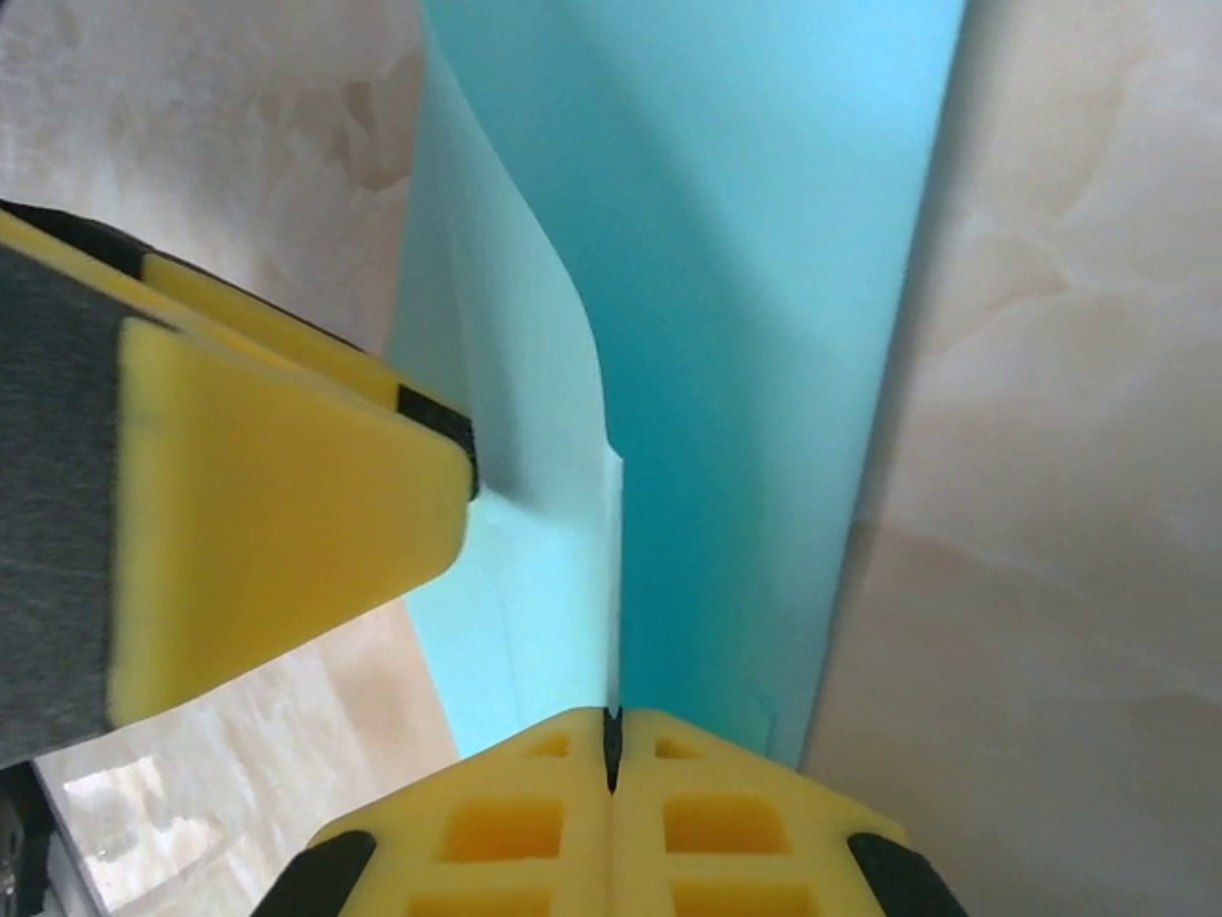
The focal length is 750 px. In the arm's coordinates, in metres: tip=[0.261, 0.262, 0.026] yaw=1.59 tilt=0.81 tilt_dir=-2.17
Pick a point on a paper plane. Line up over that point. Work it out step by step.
Paper plane: pixel (764, 287)
Where the gripper would land: (676, 722)
Offset right in the picture ≈ 0.013 m
Offset up in the picture ≈ 0.058 m
Picture right, in the arm's axes = (cos(yaw), sin(yaw)) = (cos(1.59), sin(1.59)) = (-0.019, 1.000)
Picture up, in the arm's axes = (-sin(yaw), cos(yaw)) = (-1.000, -0.019)
Move = offset right * picture right + offset up * picture up = 0.013 * (-0.019, 1.000) + 0.058 * (-1.000, -0.019) = (-0.058, 0.012) m
Target = tip + move = (0.261, 0.262) + (-0.058, 0.012) = (0.203, 0.274) m
Distance to move = sqrt((-0.058)^2 + 0.012^2) = 0.059 m
Lined up before the move (within 0.02 m)? 0.059 >= 0.02, so no
